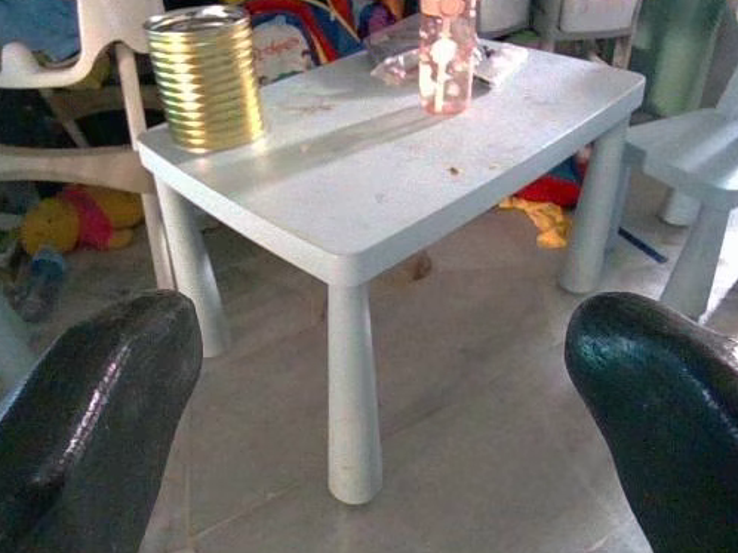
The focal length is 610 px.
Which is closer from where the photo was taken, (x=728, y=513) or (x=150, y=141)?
(x=728, y=513)

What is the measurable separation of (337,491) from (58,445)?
913 mm

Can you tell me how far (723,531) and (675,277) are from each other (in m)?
1.25

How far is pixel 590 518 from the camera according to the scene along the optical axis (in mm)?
897

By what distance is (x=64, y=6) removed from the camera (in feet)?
3.70

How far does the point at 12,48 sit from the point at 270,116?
524 mm

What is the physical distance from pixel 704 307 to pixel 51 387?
1.32 meters

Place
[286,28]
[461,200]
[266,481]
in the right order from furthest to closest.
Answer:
[286,28]
[266,481]
[461,200]

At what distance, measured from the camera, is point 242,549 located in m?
0.88

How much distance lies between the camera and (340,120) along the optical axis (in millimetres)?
944

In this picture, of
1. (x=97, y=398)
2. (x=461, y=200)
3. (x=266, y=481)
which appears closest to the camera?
(x=97, y=398)

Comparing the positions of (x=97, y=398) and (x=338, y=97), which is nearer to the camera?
(x=97, y=398)

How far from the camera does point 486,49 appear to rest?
3.664 feet

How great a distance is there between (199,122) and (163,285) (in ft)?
1.33

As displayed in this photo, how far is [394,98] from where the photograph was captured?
99.9 cm

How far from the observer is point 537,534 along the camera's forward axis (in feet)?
2.88

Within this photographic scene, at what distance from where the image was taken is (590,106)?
0.94 meters

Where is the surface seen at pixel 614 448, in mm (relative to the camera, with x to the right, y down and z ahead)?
(37, 26, 92)

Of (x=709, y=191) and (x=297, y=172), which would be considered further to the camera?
(x=709, y=191)

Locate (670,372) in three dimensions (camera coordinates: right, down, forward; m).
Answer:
(0.039, 0.012, 0.078)

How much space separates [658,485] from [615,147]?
1.09 metres

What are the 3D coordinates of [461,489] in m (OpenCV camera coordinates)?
(0.143, 0.333, 0.934)

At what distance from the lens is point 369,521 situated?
901 mm
